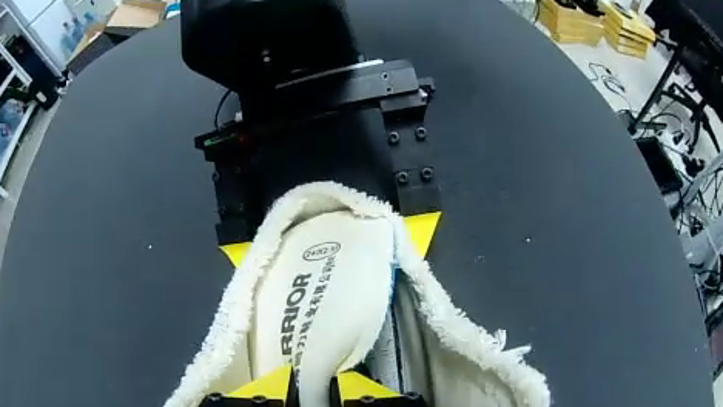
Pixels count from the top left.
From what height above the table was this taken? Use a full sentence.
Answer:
The camera is 174 millimeters above the table.
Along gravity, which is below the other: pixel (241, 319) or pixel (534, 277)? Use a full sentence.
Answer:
Of pixel (241, 319) and pixel (534, 277), pixel (534, 277) is lower.
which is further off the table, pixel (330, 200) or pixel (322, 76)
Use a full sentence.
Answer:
The one that's higher is pixel (322, 76).
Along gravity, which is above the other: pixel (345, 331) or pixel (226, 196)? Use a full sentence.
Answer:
The one that's higher is pixel (345, 331).
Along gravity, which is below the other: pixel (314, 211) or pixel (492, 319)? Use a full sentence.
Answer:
The one that's lower is pixel (492, 319).
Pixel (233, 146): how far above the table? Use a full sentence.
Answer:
Relative to the table, the height of pixel (233, 146) is 45 millimeters.
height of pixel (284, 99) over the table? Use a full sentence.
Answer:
Pixel (284, 99) is 64 millimeters above the table.
